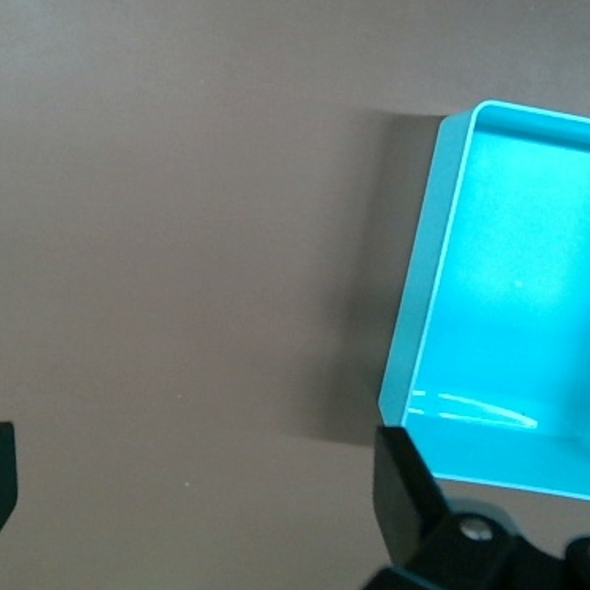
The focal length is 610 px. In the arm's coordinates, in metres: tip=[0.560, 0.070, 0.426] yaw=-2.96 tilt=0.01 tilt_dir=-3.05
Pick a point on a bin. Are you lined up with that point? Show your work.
Bin: pixel (427, 263)
Spot straight below the gripper: (222, 227)
Gap right in the picture ≈ 0.181 m
Gap up in the picture ≈ -0.026 m
Picture right, in the arm's axes = (cos(yaw), sin(yaw)) = (cos(-2.96), sin(-2.96)) = (-0.984, -0.181)
Picture up, in the arm's axes = (-sin(yaw), cos(yaw)) = (0.181, -0.984)
Move = gap right × picture right + gap up × picture up = 0.181 × (-0.984, -0.181) + (-0.026) × (0.181, -0.984) = (-0.183, -0.007) m
New position = tip + move = (0.560, 0.070) + (-0.183, -0.007) = (0.377, 0.063) m
Distance to move = √((-0.183)² + (-0.007)²) = 0.183 m
Lined up (within 0.02 m)? 0.183 ≥ 0.02, so no
